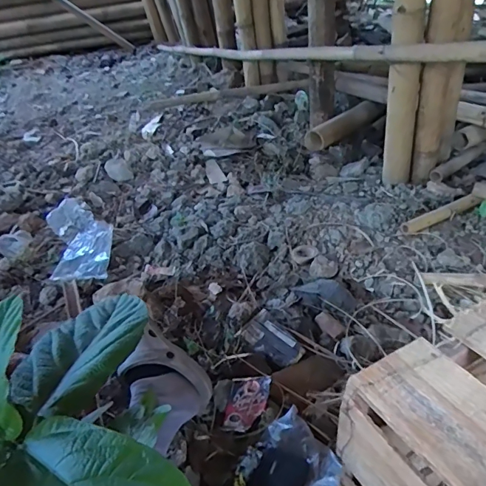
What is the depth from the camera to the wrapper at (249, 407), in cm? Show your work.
Edges: (254, 377), (239, 433)
Real size across the line of sight ≈ 10.8 cm
Apparent size = sqrt((254 - 239)^2 + (433 - 377)^2) = 58 px
Focal length ≈ 430 px
Depth = focal length * real size / apparent size = 430 * 10.8 / 58 = 80.1 cm
